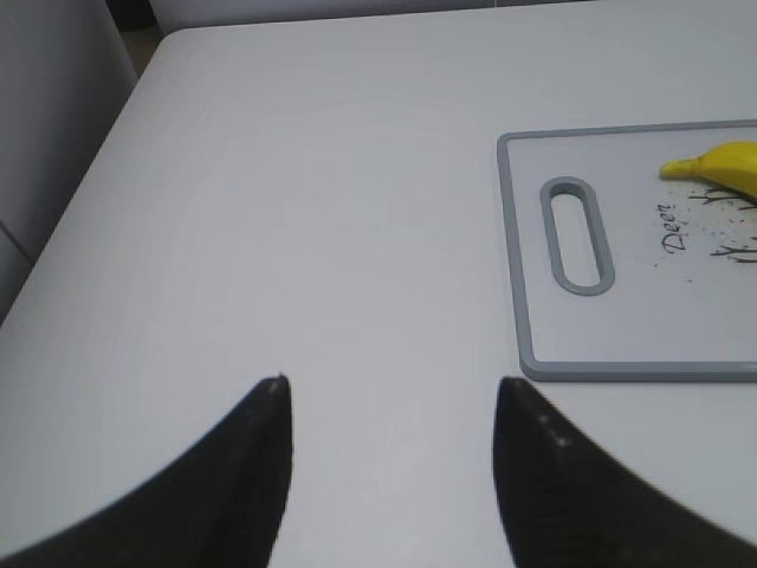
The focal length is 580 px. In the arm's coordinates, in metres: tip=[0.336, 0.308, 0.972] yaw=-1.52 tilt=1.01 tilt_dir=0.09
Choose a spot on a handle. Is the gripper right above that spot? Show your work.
Handle: at (558, 186)
Where the gripper would land: below the picture
Offset right in the picture ≈ 0.120 m
Offset up in the picture ≈ 0.279 m
Picture right, in the arm's axes = (cos(yaw), sin(yaw)) = (cos(-1.52), sin(-1.52)) = (0.051, -0.999)
Picture up, in the arm's axes = (-sin(yaw), cos(yaw)) = (0.999, 0.051)
Move = offset right × picture right + offset up × picture up = 0.120 × (0.051, -0.999) + 0.279 × (0.999, 0.051) = (0.285, -0.106) m
Target = tip + move = (0.336, 0.308) + (0.285, -0.106) = (0.621, 0.202) m
Length of the move = √(0.285² + (-0.106)²) = 0.304 m
Lined up (within 0.02 m)? 0.304 ≥ 0.02, so no
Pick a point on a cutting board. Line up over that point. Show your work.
Cutting board: at (658, 307)
Where the gripper would land: below the picture
Offset right in the picture ≈ 0.162 m
Offset up in the picture ≈ 0.162 m
Picture right, in the arm's axes = (cos(yaw), sin(yaw)) = (cos(-1.52), sin(-1.52)) = (0.051, -0.999)
Picture up, in the arm's axes = (-sin(yaw), cos(yaw)) = (0.999, 0.051)
Move = offset right × picture right + offset up × picture up = 0.162 × (0.051, -0.999) + 0.162 × (0.999, 0.051) = (0.170, -0.154) m
Target = tip + move = (0.336, 0.308) + (0.170, -0.154) = (0.506, 0.154) m
Length of the move = √(0.170² + (-0.154)²) = 0.229 m
Lined up before the move (within 0.02 m)? 0.229 ≥ 0.02, so no
